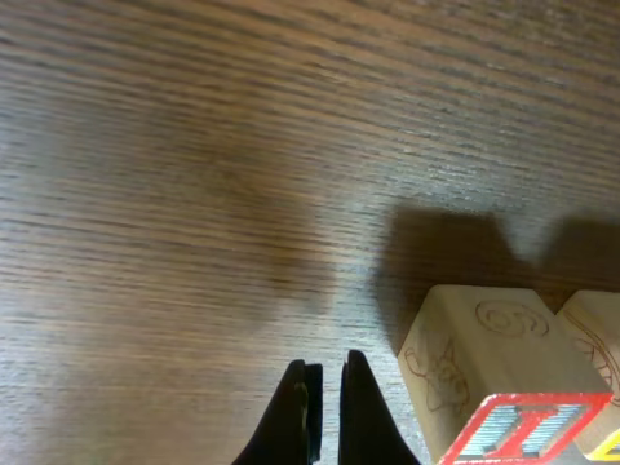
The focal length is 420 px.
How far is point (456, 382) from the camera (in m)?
0.09
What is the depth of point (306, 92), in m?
0.07
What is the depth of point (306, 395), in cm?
8.1
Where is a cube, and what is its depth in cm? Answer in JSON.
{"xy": [505, 389], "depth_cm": 7.9}
